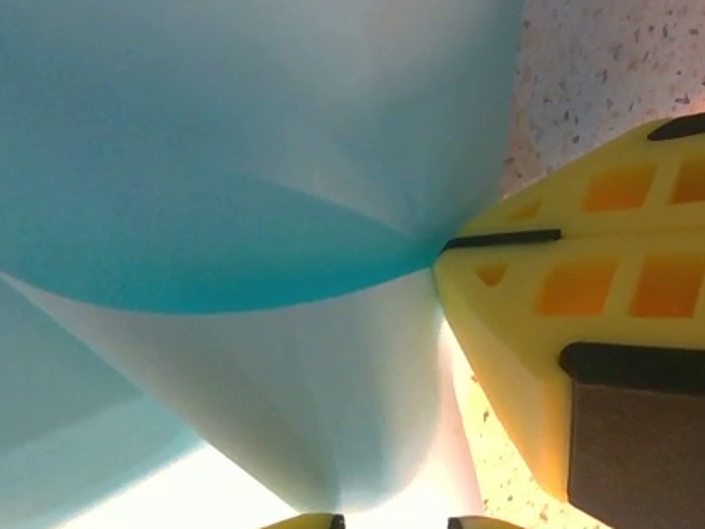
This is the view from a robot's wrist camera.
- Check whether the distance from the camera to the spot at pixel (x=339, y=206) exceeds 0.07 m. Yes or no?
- Yes
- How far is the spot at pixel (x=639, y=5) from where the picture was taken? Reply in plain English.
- I'd estimate 0.127 m.
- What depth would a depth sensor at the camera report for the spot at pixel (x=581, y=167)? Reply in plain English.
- Its depth is about 0.103 m.
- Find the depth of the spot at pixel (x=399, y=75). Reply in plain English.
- About 0.103 m.
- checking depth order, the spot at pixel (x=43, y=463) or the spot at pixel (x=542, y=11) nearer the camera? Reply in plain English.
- It's the spot at pixel (x=43, y=463).
